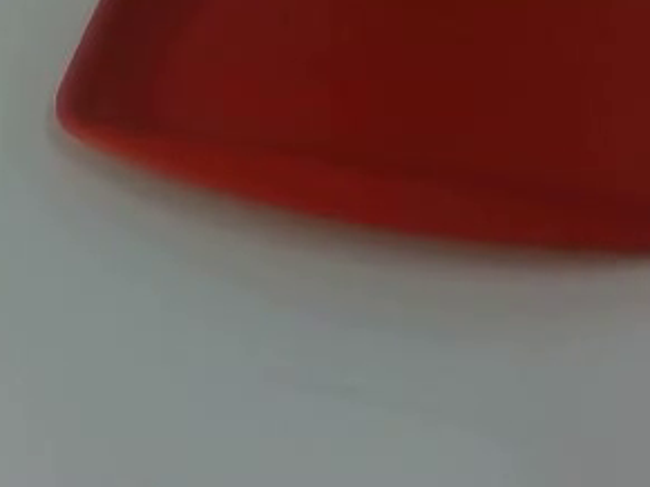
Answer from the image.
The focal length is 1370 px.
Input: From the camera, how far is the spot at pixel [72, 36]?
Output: 56.2 cm.
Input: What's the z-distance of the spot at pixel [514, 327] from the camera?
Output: 48.0 cm.
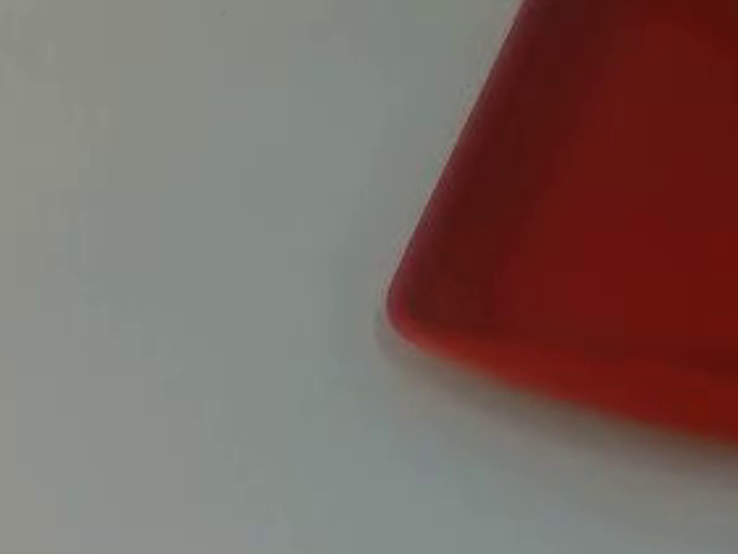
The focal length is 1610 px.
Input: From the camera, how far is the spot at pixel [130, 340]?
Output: 55.3 cm.
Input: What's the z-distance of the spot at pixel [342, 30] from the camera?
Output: 66.4 cm.
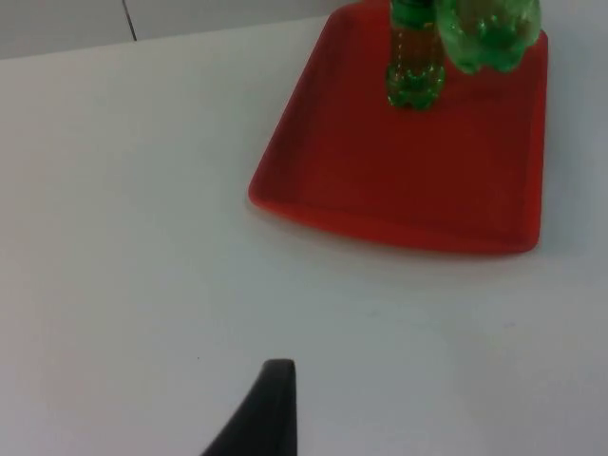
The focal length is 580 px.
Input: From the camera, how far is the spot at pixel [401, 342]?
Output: 44.0 cm.
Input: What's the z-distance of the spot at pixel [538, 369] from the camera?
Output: 42.2 cm.
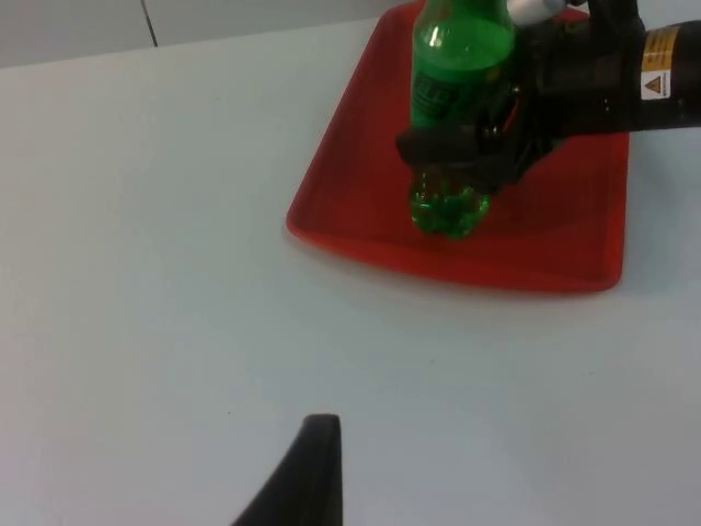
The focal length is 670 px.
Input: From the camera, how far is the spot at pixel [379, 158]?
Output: 58.6 cm.
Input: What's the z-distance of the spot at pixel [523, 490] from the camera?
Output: 39.8 cm.
